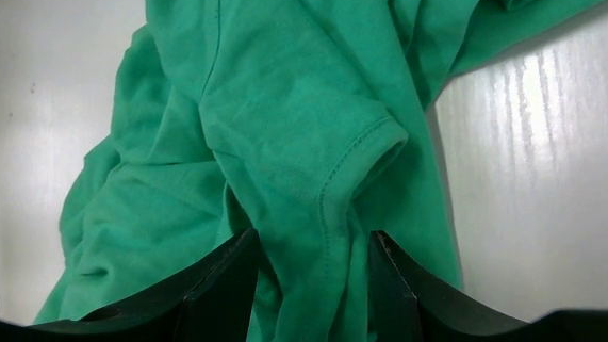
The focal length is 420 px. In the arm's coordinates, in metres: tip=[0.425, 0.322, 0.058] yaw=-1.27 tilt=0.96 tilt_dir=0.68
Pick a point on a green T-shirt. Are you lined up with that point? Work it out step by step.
Green T-shirt: pixel (290, 60)
Going straight down, the gripper lands at: (312, 239)
Offset right in the image ≈ -0.006 m
Offset up in the image ≈ 0.064 m
Image right, in the arm's axes = (cos(yaw), sin(yaw)) = (cos(-1.27), sin(-1.27)) = (0.296, -0.955)
Image up, in the arm's axes = (-sin(yaw), cos(yaw)) = (0.955, 0.296)
Move = offset right × image right + offset up × image up = -0.006 × (0.296, -0.955) + 0.064 × (0.955, 0.296) = (0.059, 0.025) m
Target = tip + move = (0.425, 0.322) + (0.059, 0.025) = (0.484, 0.347) m
Distance to move = √(0.059² + 0.025²) = 0.064 m
Lined up (within 0.02 m)? 0.064 ≥ 0.02, so no
